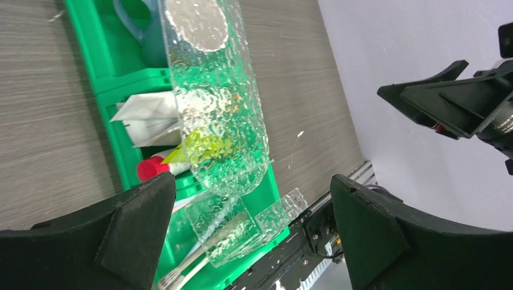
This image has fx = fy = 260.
The left/right gap between the gripper fingers and the red cap at pixel (x=150, y=168) measures 10 cm to the left.
In the gripper's forward direction, the gap from the tips to the red cap at pixel (x=150, y=168) measures 7 cm.
